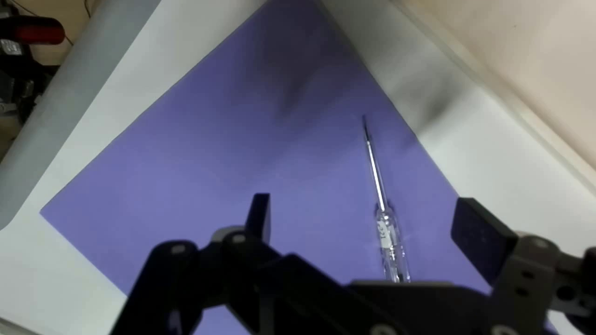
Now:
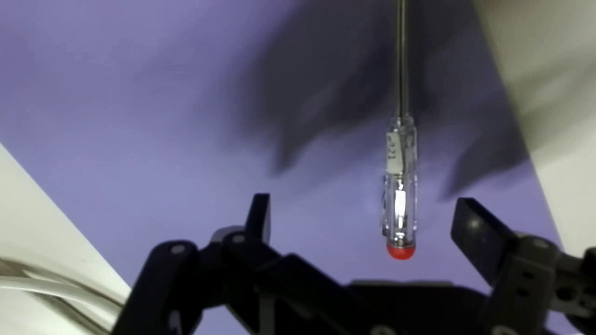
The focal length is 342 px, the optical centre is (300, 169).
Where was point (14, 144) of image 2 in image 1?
[105, 266]
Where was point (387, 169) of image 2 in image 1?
[381, 245]
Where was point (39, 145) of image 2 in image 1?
[125, 264]
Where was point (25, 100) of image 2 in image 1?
[115, 234]
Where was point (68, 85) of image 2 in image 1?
[147, 220]
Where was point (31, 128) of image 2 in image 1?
[119, 253]
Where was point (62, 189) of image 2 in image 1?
hidden
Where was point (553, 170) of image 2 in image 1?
hidden
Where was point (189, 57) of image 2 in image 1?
[233, 190]
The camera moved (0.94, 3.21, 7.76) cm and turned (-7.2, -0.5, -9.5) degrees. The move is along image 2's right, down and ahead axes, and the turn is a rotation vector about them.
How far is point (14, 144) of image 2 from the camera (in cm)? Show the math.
Same point in image 1: (105, 266)
Lens distortion: small
Without the rotation = (105, 266) rotated by (7.2, 0.5, 9.5) degrees = (104, 189)
Shift in x = 104 − 14 = 90 px
Pixels from centre = 104 − 300 = -196 px
Depth = (focal length × move right − pixels from centre × move ahead) ÷ shift = (342 × 0.94 − (-196) × 7.76) ÷ 90 = (321.48 − (-1520.96)) ÷ 90 = 1842.44 ÷ 90 = 20.5 cm
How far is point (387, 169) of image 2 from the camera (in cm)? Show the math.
Same point in image 1: (381, 245)
Lens distortion: small
Without the rotation = (381, 245) rotated by (7.2, 0.5, 9.5) degrees = (372, 213)
Shift in y = 213 − 169 = 44 px
Pixels from centre = 213 − 169 = 44 px
Depth = (focal length × move down − pixels from centre × move ahead) ÷ shift = (342 × 3.21 − 44 × 7.76) ÷ 44 = (1097.82 − 341.44) ÷ 44 = 756.38 ÷ 44 = 17.2 cm
